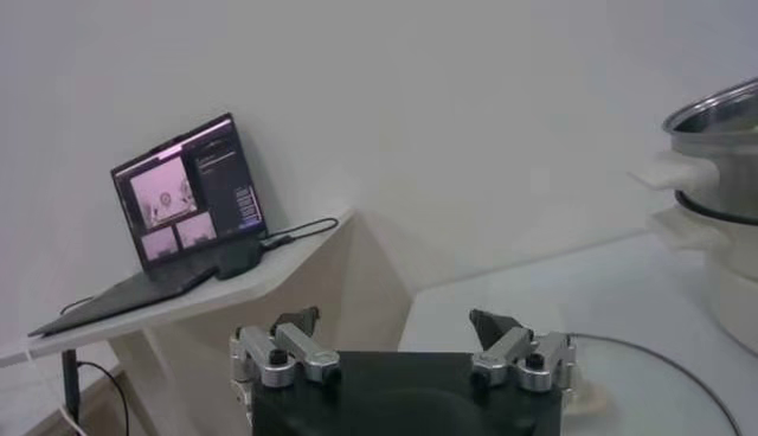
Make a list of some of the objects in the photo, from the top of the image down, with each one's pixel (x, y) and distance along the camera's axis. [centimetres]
black laptop: [191, 197], 83.0 cm
white steamer pot: [731, 249], 33.3 cm

